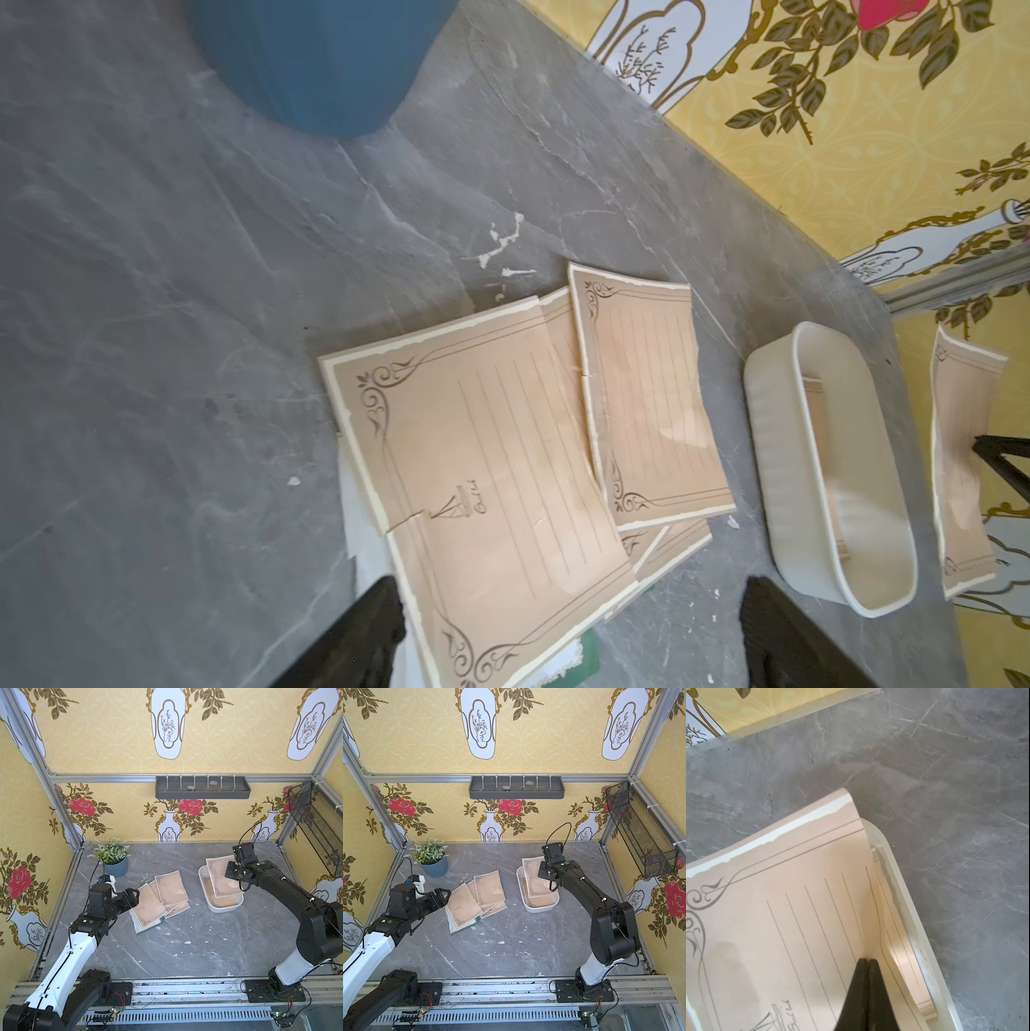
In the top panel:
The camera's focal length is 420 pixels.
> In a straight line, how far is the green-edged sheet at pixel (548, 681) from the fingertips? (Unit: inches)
7.0in.
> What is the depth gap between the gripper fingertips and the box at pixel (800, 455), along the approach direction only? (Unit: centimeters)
21.7cm.
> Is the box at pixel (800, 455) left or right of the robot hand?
Right.
